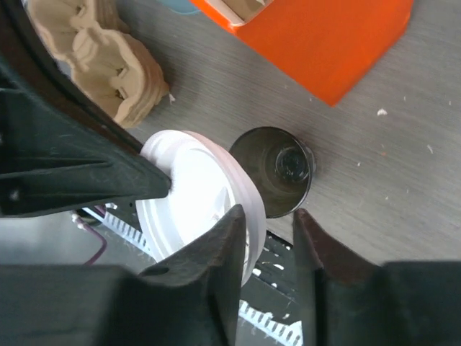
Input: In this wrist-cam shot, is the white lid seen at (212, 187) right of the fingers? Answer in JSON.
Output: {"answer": false}
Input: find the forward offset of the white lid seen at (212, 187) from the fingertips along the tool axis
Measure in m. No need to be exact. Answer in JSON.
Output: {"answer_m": 0.02}
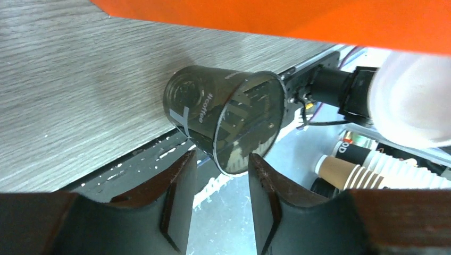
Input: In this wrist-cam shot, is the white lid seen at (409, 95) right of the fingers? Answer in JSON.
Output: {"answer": true}
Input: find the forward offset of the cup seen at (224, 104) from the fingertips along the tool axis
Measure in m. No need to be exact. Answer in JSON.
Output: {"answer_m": 0.03}
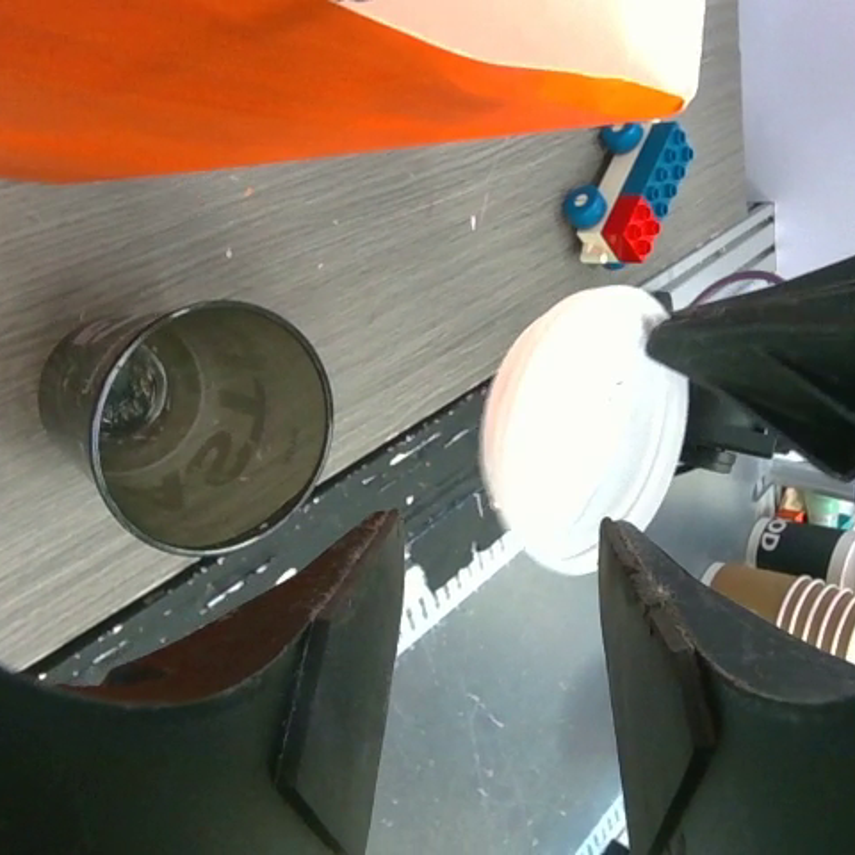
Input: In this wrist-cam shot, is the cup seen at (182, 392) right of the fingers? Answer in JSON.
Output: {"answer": false}
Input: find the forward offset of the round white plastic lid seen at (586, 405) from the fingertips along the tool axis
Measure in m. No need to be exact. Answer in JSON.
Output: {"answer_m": 0.08}
